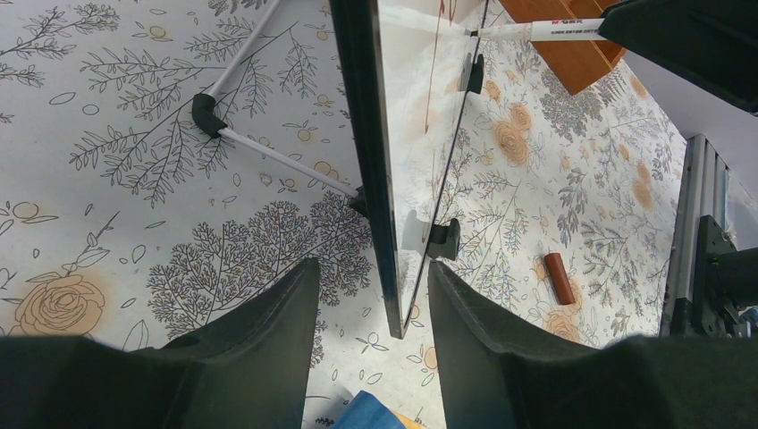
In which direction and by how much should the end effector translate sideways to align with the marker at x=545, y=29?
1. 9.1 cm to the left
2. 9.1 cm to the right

2

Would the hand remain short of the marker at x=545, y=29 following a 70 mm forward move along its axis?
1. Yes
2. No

1

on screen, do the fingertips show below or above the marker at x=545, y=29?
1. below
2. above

1

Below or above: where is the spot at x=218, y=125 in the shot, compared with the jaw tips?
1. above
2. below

1

